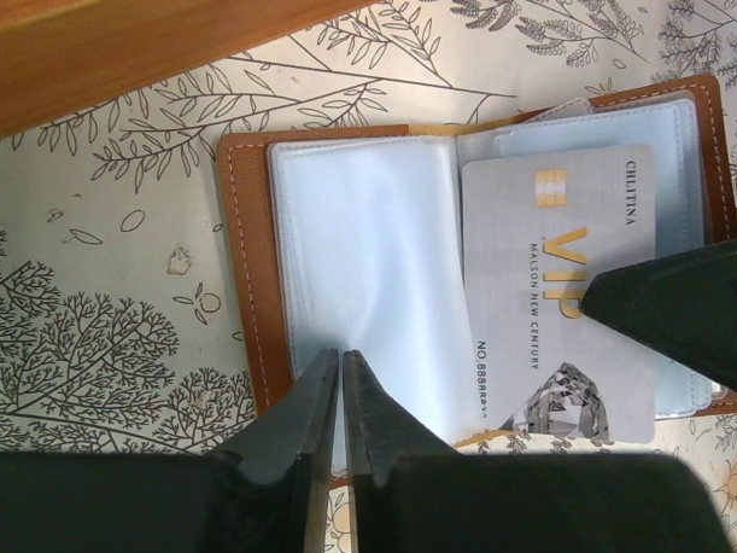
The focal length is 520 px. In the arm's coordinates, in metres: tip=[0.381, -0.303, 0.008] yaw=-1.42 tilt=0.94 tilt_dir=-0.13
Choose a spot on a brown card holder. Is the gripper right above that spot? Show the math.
Brown card holder: pixel (244, 169)
Going straight down, the gripper lands at: (331, 358)
Error right in the image ≈ -0.027 m
Error up in the image ≈ 0.054 m
Image right, in the arm's axes = (cos(yaw), sin(yaw)) = (cos(-1.42), sin(-1.42)) = (0.150, -0.989)
Image up, in the arm's axes = (-sin(yaw), cos(yaw)) = (0.989, 0.150)
Move = error right × image right + error up × image up = -0.027 × (0.150, -0.989) + 0.054 × (0.989, 0.150) = (0.049, 0.035) m
Target = tip + move = (0.381, -0.303) + (0.049, 0.035) = (0.430, -0.268) m
Distance to move = √(0.049² + 0.035²) = 0.060 m
Lined up (within 0.02 m)? 0.060 ≥ 0.02, so no
